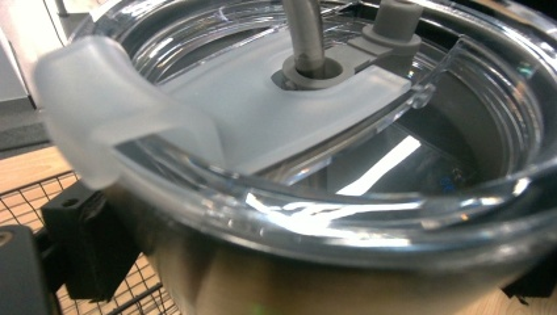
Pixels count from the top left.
Q: how far away is pixel x=46, y=171 from the camera in this shot
A: About 36.5 centimeters
Q: Can you estimate how far pixel x=11, y=169 is from pixel x=30, y=162?
A: About 2.1 centimeters
Q: What distance is pixel x=11, y=169 from the camera at?
A: About 36.0 centimeters
Q: How far away from the viewer does pixel x=3, y=164 sit?
A: About 36.5 centimeters
Q: Depth reading at pixel x=30, y=162?
A: About 37.3 centimeters
